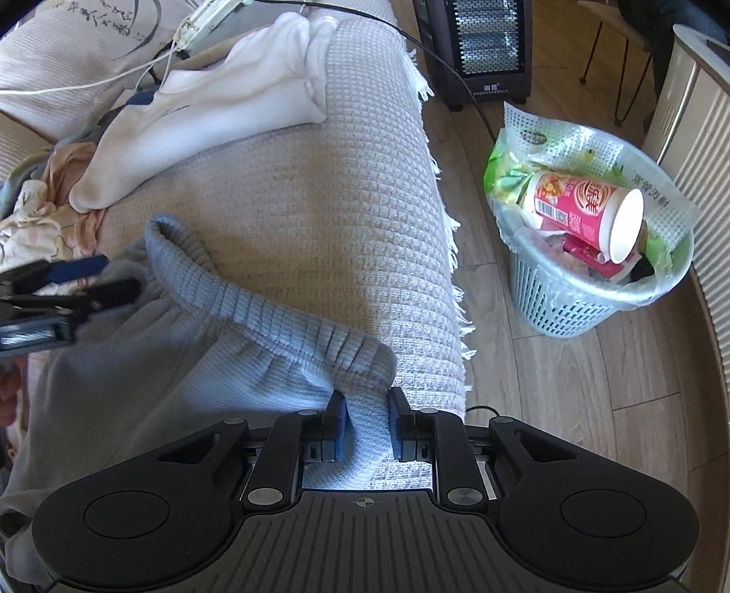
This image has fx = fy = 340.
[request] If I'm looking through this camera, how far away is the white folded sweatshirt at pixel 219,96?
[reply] 9.3 inches
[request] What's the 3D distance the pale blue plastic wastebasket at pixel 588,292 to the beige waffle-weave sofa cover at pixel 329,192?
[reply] 9.7 inches
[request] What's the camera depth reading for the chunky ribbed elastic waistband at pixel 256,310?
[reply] 6.0 inches
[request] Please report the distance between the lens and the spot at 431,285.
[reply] 8.6 inches
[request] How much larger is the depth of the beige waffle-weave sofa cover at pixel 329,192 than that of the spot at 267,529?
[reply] 6.7 inches
